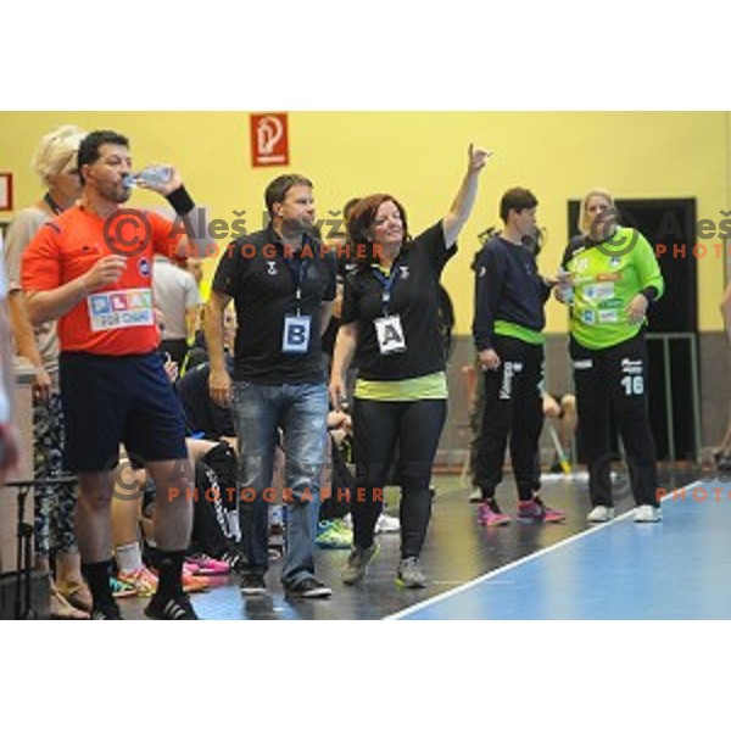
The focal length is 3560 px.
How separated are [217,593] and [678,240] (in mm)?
14180

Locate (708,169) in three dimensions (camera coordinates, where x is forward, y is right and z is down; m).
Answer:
(27.63, 2.66, -1.52)

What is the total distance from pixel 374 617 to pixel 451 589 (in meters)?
1.49

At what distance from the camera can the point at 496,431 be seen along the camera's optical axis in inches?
775

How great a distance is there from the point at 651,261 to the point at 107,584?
7.21 metres

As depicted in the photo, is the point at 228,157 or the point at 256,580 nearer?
the point at 256,580

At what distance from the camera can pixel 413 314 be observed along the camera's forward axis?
46.3 feet

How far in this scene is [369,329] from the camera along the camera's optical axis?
14274 mm

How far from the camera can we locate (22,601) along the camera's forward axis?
12.0 meters

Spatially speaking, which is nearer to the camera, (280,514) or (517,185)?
(280,514)

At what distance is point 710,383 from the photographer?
27814mm

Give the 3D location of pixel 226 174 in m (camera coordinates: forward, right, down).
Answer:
(28.37, -1.11, -1.52)

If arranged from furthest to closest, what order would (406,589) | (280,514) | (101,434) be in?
(280,514) > (406,589) > (101,434)

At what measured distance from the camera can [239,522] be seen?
570 inches

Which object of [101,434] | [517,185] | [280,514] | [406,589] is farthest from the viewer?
[517,185]

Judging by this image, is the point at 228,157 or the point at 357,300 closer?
the point at 357,300

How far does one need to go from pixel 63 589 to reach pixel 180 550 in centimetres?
91

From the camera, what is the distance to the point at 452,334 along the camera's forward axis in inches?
1087

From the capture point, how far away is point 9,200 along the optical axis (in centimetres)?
2714

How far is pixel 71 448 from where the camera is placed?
12048 millimetres

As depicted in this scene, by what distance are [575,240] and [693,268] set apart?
331 inches

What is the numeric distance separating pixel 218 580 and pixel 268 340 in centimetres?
167

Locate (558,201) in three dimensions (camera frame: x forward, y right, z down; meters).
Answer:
(27.86, 1.51, -1.28)
